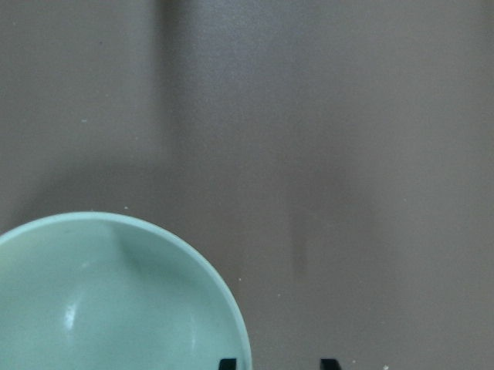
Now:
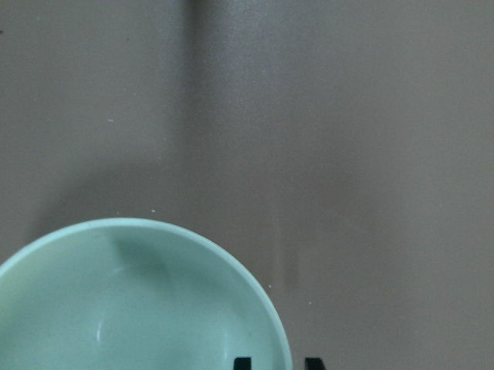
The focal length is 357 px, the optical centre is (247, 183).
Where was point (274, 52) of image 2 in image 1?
[243, 54]
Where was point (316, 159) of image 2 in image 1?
[284, 156]
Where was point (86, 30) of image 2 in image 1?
[61, 34]
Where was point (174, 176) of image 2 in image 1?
[147, 174]
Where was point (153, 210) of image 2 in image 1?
[126, 207]
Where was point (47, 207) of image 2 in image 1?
[23, 205]
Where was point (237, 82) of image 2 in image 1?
[207, 83]
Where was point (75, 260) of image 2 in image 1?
[46, 254]
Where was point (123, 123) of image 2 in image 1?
[97, 123]
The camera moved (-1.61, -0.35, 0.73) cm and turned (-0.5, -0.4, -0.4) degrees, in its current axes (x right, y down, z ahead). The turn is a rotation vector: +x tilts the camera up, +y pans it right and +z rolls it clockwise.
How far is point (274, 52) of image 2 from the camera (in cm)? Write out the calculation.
In image 1: (243, 54)
Lens distortion: small
With the camera's turn undone = (243, 54) rotated by (0.5, 0.4, 0.4) degrees = (246, 50)
Shift in x = 246 - 274 = -28 px
Pixels from centre = 246 - 247 = -1 px
Depth = (focal length * move right - pixels from centre * move ahead) / shift = (357 * (-1.61) - (-1) * 0.73) / (-28) = (-574.77 - (-0.73)) / (-28) = -574.04 / (-28) = 20.5 cm
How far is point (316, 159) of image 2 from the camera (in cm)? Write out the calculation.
In image 1: (284, 156)
Lens distortion: small
With the camera's turn undone = (284, 156) rotated by (0.5, 0.4, 0.4) degrees = (287, 153)
Shift in x = 287 - 316 = -29 px
Pixels from centre = 287 - 247 = 40 px
Depth = (focal length * move right - pixels from centre * move ahead) / shift = (357 * (-1.61) - 40 * 0.73) / (-29) = (-574.77 - 29.2) / (-29) = -603.97 / (-29) = 20.8 cm
